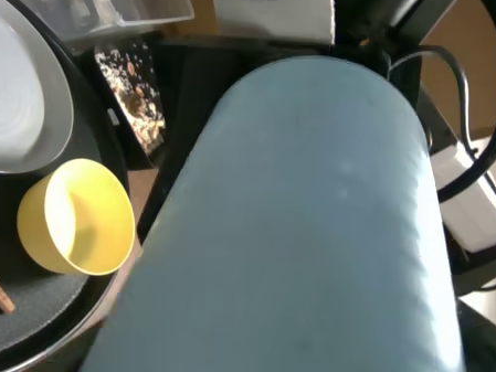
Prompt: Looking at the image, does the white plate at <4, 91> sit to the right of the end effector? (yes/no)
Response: no

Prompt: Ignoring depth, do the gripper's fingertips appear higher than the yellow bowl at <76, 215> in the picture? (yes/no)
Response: no

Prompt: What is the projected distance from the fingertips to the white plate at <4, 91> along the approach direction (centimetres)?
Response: 28.1

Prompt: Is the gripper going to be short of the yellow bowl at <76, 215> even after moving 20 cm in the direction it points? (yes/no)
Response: yes

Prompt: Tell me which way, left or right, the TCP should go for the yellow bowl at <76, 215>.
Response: left

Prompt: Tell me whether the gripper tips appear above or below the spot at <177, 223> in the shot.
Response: below

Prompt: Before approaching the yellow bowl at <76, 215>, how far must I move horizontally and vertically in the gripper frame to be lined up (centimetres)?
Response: 24.2 left, then 14.4 down

